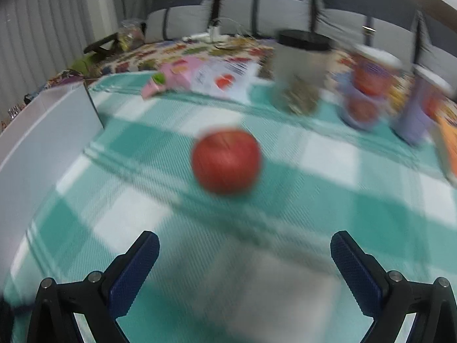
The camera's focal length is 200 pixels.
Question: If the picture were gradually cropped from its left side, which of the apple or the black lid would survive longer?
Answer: The black lid

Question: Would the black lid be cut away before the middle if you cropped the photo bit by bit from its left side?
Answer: No

